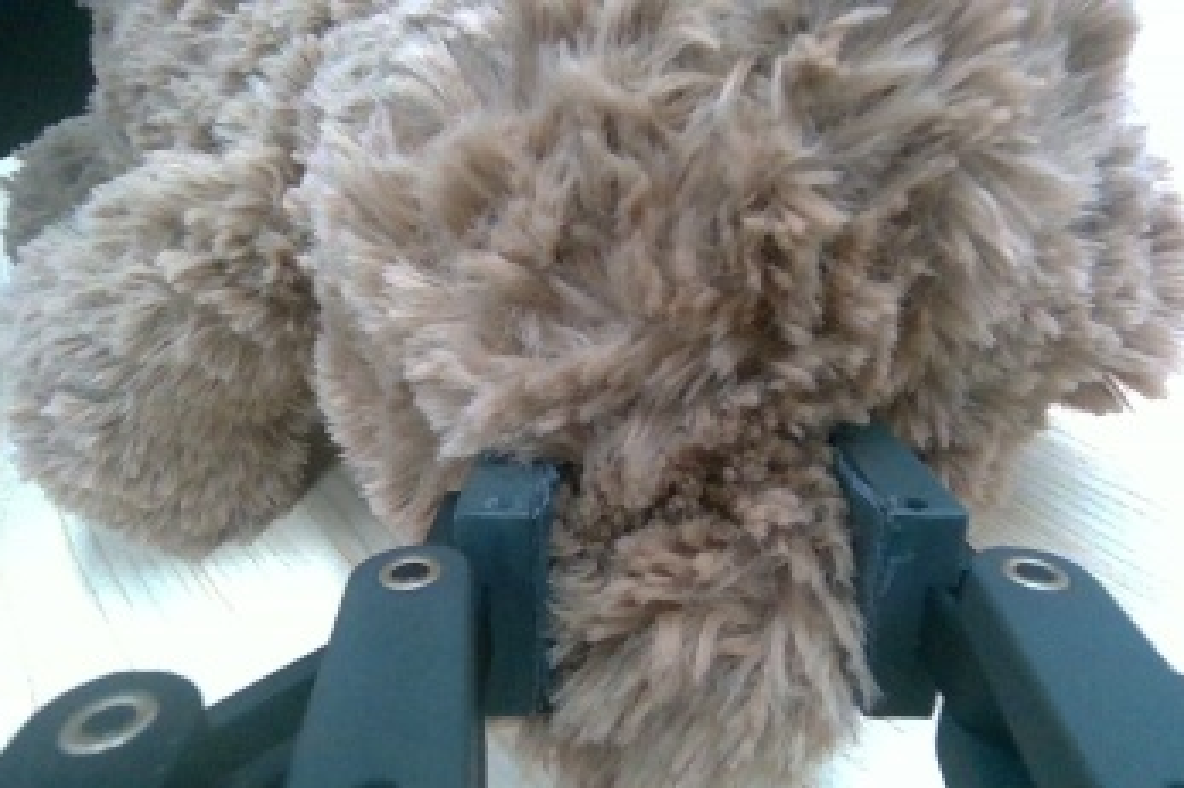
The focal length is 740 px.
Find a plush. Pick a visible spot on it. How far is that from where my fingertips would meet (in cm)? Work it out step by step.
Where the fingertips would meet: pixel (671, 452), depth: about 11.2 cm
Plush: pixel (694, 513), depth: about 8.2 cm
Ahead = object depth - fingertip depth = 8.2 - 11.2 = -3.0 cm
Right of the fingertips: about 0.0 cm
Down from the fingertips: about 0.5 cm
Straight-line distance = sqrt(ahead^2 + right^2 + down^2) = sqrt((-3.0)^2 + 0.0^2 + 0.5^2) = 3.0 cm
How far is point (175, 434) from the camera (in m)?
0.155
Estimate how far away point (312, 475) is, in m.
0.188
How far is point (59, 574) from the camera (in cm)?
18.1
